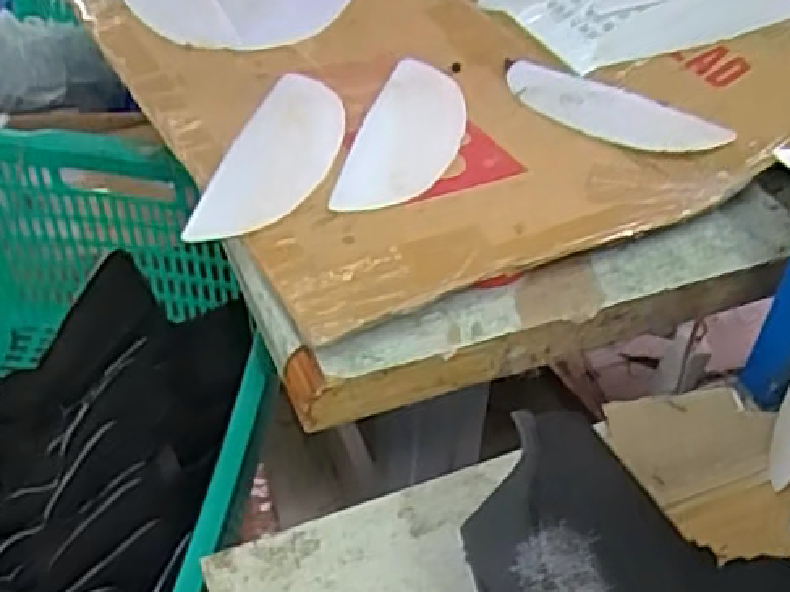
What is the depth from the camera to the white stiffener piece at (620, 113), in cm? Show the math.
Opposite edges: (505, 73), (732, 143)
Physical size across the view ≈ 18.2 cm
Size in pixels = sqrt((732 - 505)^2 + (143 - 73)^2) = 238 px
Focal length ≈ 920 px
Distance from the camera = focal length * physical size / size in pixels = 920 * 18.2 / 238 = 70.4 cm
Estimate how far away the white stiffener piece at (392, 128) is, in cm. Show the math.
Opposite edges: (419, 60), (342, 213)
Physical size across the view ≈ 12.5 cm
Size in pixels = sqrt((419 - 342)^2 + (213 - 60)^2) = 171 px
Distance from the camera = focal length * physical size / size in pixels = 920 * 12.5 / 171 = 67.3 cm
